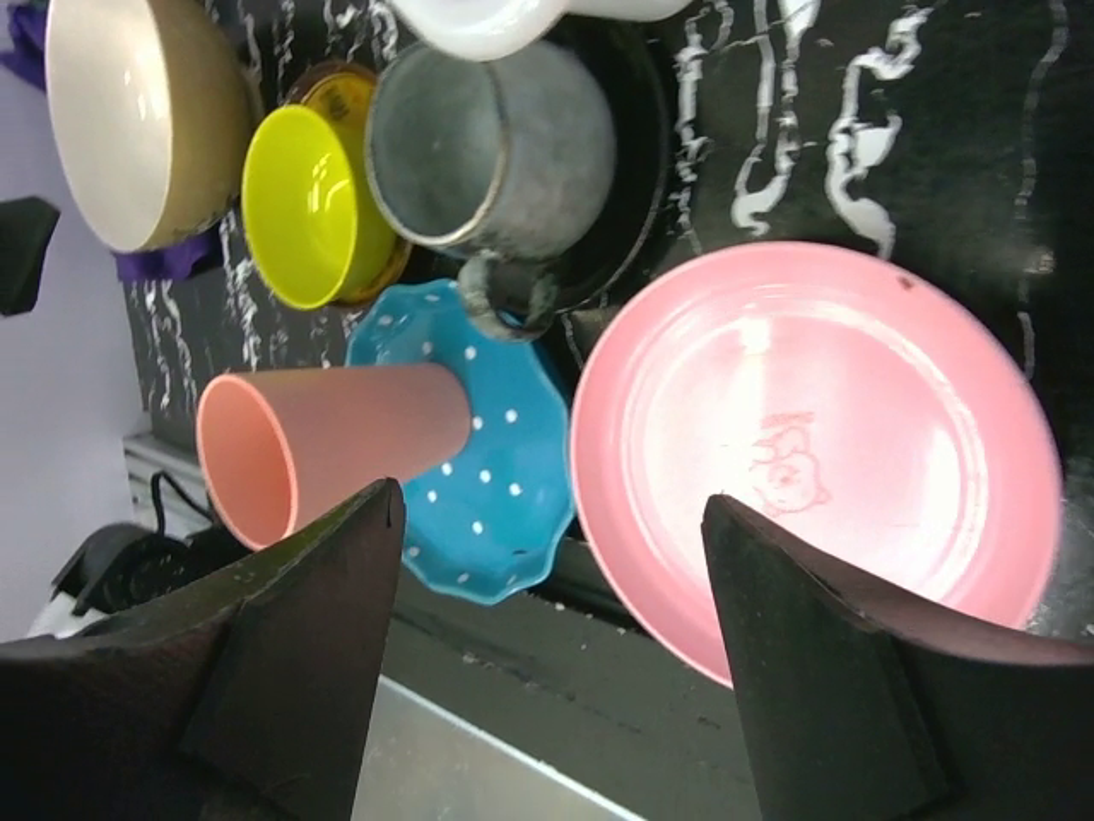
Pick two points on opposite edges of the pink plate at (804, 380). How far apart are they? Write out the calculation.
True size ≈ 19.4 cm
Opposite edges: (577, 495), (1039, 406)
Size in pixels = sqrt((1039 - 577)^2 + (495 - 406)^2) = 470 px
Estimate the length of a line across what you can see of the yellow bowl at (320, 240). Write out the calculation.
True size ≈ 11.5 cm
Opposite edges: (277, 111), (343, 300)
Size in pixels = sqrt((343 - 277)^2 + (300 - 111)^2) = 200 px
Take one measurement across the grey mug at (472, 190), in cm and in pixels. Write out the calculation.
True size ≈ 10.2 cm
Opposite edges: (373, 190), (609, 190)
Size in pixels = 609 - 373 = 236 px
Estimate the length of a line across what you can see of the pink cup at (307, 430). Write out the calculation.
True size ≈ 13.8 cm
Opposite edges: (206, 479), (441, 367)
Size in pixels = sqrt((441 - 206)^2 + (479 - 367)^2) = 260 px
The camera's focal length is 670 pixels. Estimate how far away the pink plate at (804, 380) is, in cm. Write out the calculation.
Depth = focal length * true size / size in pixels = 670 * 19.4 / 470 = 27.7 cm
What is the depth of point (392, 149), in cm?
29.1
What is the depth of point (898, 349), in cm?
24.8
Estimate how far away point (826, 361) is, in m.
0.272
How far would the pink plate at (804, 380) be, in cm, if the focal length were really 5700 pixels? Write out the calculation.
Depth = focal length * true size / size in pixels = 5700 * 19.4 / 470 = 235.3 cm
